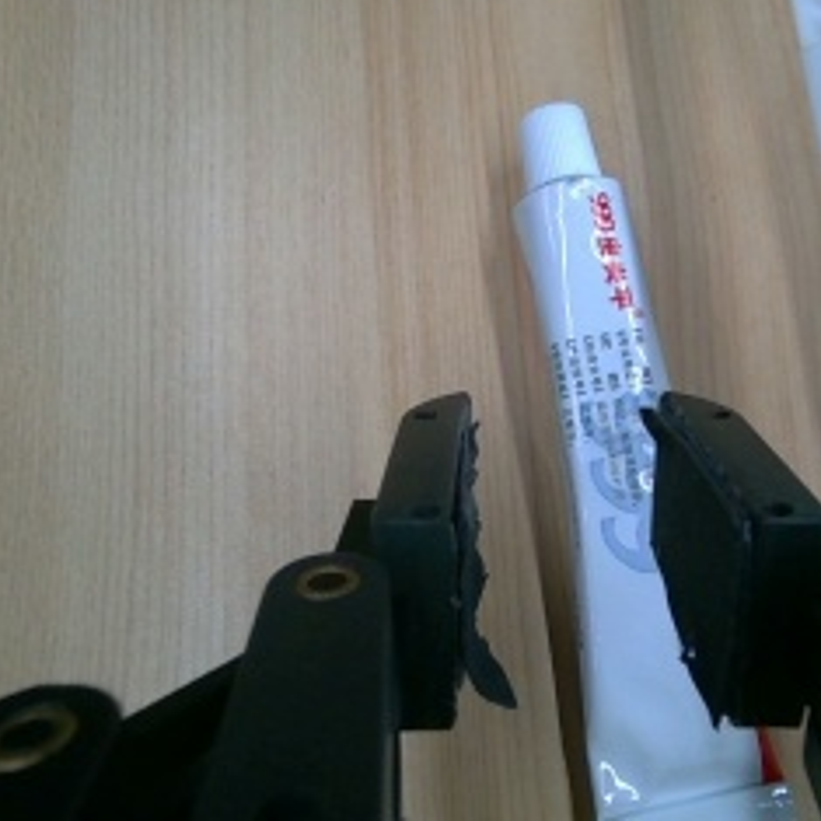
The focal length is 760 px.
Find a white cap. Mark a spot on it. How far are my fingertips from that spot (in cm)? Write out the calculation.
Where the fingertips would meet: at (561, 460), depth ≈ 11.2 cm
White cap: at (557, 131), depth ≈ 14.4 cm
Ahead = object depth − fingertip depth = 14.4 − 11.2 = 3.2 cm
Right of the fingertips ≈ 0.2 cm
Down from the fingertips ≈ -6.0 cm
Distance = √(ahead² + right² + down²) = √(3.2² + 0.2² + (-6.0)²) = 6.8 cm
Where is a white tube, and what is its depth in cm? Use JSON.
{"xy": [676, 770], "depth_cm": 12.8}
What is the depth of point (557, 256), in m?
0.137
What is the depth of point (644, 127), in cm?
16.4
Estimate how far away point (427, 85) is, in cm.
16.3
